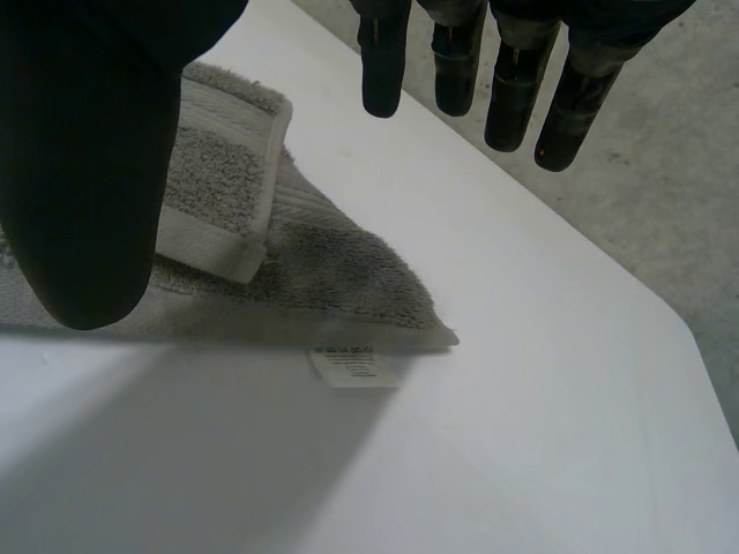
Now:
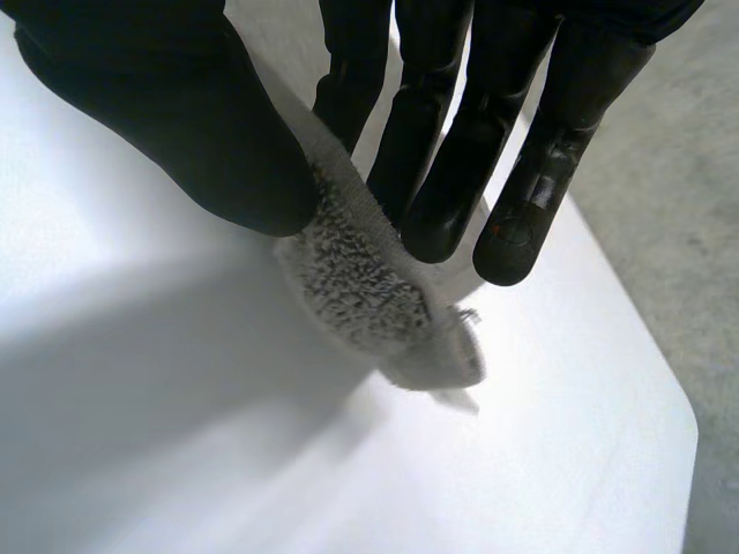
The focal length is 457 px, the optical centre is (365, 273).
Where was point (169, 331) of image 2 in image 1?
[107, 385]
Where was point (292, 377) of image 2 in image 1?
[286, 394]
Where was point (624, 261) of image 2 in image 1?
[560, 198]
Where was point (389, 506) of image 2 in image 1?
[454, 502]
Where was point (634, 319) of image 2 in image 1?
[591, 247]
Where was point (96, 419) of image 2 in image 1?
[29, 532]
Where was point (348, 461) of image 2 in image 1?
[387, 468]
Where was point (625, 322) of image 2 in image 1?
[585, 252]
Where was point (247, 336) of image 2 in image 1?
[213, 362]
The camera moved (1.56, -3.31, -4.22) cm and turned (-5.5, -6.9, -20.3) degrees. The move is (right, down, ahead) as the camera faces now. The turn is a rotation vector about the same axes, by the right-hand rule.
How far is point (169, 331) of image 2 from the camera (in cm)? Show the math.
Same point in image 1: (107, 385)
Lens distortion: small
Corrected for the turn = (107, 385) rotated by (5.5, 6.9, 20.3) degrees = (163, 255)
Parallax in y = 255 - 331 = -76 px
Pixels from centre = 255 - 273 = -18 px
Depth = (focal length × move down - pixels from centre × move ahead) / parallax = (457 × (-3.31) - (-18) × (-4.22)) / (-76) = (-1512.67 - 75.96) / (-76) = -1588.63 / (-76) = 20.9 cm
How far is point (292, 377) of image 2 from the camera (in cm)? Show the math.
Same point in image 1: (286, 394)
Lens distortion: small
Corrected for the turn = (286, 394) rotated by (5.5, 6.9, 20.3) degrees = (314, 323)
Parallax in y = 323 - 377 = -54 px
Pixels from centre = 323 - 273 = 50 px
Depth = (focal length × move down - pixels from centre × move ahead) / parallax = (457 × (-3.31) - 50 × (-4.22)) / (-54) = (-1512.67 - (-211)) / (-54) = -1301.67 / (-54) = 24.1 cm
